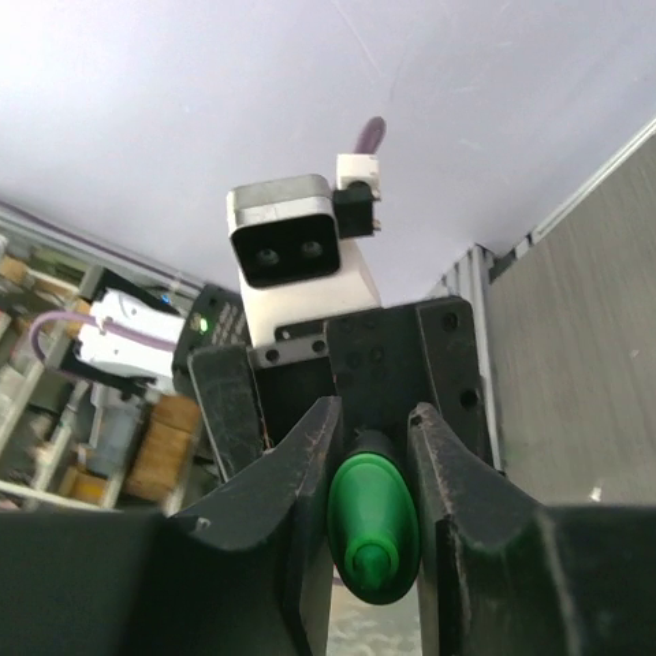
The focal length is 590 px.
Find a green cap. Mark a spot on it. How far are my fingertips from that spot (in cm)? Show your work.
Where the fingertips would meet: at (372, 407), depth ≈ 14.9 cm
Green cap: at (373, 533), depth ≈ 9.3 cm
Ahead = object depth - fingertip depth = 9.3 - 14.9 = -5.6 cm
Right of the fingertips ≈ 0.1 cm
Down from the fingertips ≈ 1.3 cm
Total distance = √(ahead² + right² + down²) = √((-5.6)² + 0.1² + 1.3²) = 5.7 cm
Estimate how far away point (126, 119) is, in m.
0.693
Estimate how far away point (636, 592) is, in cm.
3.1
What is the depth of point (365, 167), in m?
0.244
